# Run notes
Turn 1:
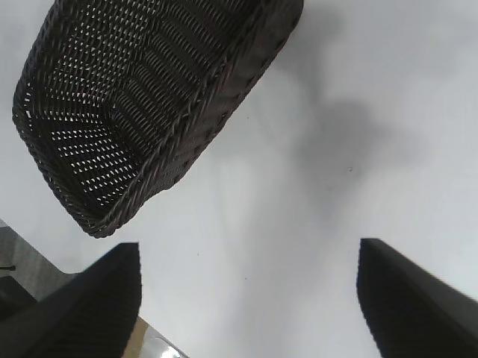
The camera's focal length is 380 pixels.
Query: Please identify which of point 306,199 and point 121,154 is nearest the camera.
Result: Point 306,199, I think.
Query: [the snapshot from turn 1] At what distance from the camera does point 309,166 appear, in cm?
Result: Somewhere near 31.3 cm.
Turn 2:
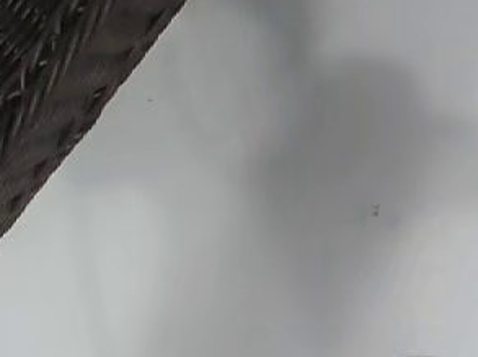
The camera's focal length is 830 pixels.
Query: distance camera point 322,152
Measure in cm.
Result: That's 31.4 cm.
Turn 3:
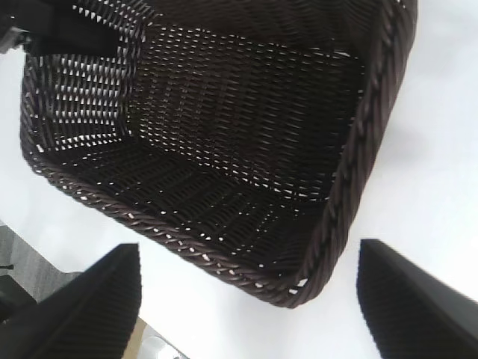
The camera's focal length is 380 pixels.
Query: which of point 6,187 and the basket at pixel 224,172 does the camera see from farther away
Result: I think point 6,187.
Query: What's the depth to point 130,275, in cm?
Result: Depth: 11.2 cm.
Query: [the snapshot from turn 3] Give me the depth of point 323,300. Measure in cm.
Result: About 29.8 cm from the camera.
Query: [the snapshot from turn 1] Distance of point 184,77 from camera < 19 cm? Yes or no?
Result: no
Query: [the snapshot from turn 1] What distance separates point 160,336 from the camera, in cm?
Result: 36.8 cm or so.
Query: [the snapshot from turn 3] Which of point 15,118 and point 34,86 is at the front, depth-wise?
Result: point 34,86
